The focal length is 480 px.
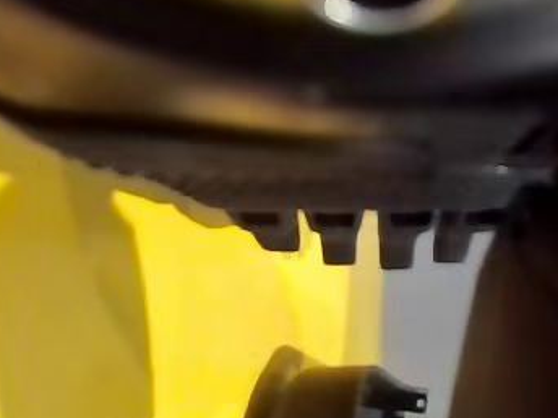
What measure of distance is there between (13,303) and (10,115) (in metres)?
0.045

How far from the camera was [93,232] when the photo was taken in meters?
0.113

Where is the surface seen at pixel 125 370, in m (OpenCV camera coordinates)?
(-0.036, 0.038, 0.118)

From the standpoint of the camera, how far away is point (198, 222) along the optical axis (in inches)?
6.04

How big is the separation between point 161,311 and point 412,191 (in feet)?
0.276

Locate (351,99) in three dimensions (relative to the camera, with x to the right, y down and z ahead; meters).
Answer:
(0.007, -0.010, 0.048)

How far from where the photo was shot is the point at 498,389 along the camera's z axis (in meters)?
0.051

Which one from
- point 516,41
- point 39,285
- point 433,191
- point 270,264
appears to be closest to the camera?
point 516,41

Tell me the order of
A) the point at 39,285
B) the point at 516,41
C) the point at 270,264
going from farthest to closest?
the point at 270,264 → the point at 39,285 → the point at 516,41

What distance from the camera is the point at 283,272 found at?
0.215 m

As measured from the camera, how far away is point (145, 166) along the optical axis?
65 millimetres

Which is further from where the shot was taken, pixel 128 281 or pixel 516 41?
pixel 128 281

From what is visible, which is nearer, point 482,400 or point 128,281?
point 482,400

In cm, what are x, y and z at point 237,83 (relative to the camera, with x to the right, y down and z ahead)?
(-0.3, -1.1, 4.9)

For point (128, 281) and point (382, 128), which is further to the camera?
point (128, 281)

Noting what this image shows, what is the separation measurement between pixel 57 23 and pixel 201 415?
123 millimetres

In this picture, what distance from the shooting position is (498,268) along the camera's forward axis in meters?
0.056

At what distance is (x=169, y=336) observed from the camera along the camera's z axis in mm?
135

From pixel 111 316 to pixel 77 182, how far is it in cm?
2.9

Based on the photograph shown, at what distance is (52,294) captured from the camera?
0.101 metres

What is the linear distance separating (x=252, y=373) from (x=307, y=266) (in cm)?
8.0

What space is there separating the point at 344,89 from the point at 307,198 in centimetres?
3.4

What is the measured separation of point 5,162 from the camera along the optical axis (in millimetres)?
96
